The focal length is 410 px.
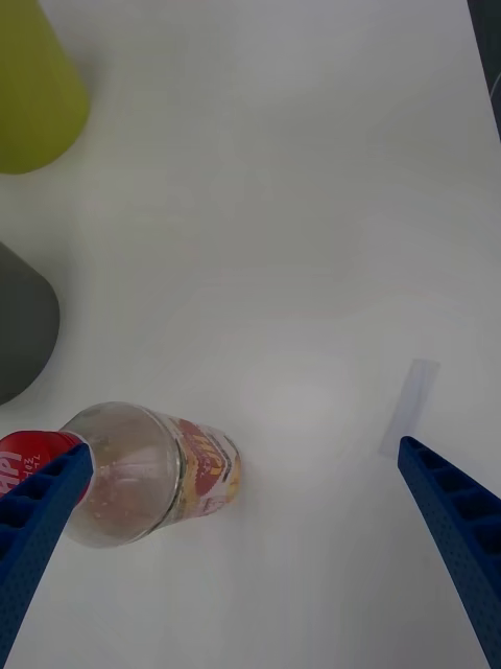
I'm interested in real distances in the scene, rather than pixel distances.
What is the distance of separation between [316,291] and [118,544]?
24.2 cm

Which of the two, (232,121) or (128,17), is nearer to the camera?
(232,121)

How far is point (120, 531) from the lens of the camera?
18.2 centimetres

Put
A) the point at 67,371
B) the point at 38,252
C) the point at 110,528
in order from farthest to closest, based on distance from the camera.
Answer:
1. the point at 38,252
2. the point at 67,371
3. the point at 110,528

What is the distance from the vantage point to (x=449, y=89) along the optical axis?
0.373m

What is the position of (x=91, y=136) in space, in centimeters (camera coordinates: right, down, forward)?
(-18.0, -22.8, 46.5)

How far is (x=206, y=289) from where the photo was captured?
37.7 centimetres

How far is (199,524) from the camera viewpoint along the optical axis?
1.054 ft

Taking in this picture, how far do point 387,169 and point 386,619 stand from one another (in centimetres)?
35.4

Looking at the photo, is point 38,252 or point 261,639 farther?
point 38,252

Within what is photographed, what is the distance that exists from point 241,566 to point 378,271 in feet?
0.841

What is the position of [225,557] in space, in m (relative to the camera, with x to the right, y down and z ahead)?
(-0.018, 0.168, 0.311)

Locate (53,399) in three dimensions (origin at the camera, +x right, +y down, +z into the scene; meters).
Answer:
(-0.183, 0.059, 0.383)

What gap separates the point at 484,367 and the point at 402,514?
0.406 feet

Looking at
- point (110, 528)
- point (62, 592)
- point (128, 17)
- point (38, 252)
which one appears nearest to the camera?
point (110, 528)

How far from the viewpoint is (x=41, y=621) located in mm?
330

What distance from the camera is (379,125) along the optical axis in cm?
38.0

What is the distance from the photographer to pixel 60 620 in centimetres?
32.7

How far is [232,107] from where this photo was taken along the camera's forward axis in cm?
42.7

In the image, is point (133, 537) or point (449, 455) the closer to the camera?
point (133, 537)

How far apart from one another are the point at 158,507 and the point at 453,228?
0.308 meters

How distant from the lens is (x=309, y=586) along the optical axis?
0.292 m

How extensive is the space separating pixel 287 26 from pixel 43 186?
0.322 metres
